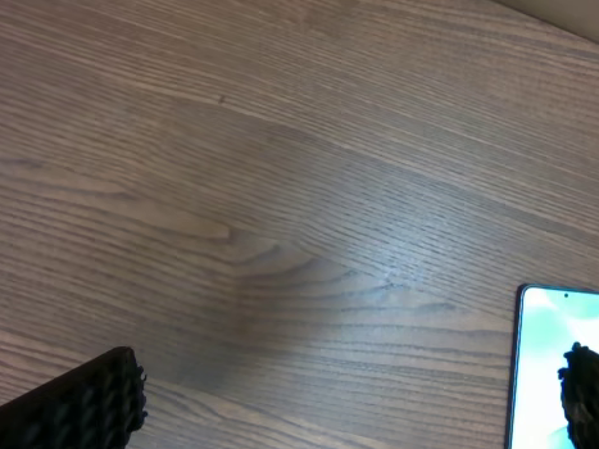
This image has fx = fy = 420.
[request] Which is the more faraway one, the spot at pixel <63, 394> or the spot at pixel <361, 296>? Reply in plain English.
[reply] The spot at pixel <361, 296> is further.
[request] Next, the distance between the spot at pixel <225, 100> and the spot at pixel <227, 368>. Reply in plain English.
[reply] That's roughly 206 mm.
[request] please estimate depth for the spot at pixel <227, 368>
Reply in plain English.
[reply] The depth is 320 mm.
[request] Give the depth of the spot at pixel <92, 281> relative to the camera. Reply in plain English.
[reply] 324 mm.
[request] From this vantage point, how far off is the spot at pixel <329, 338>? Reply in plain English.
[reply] About 321 mm.
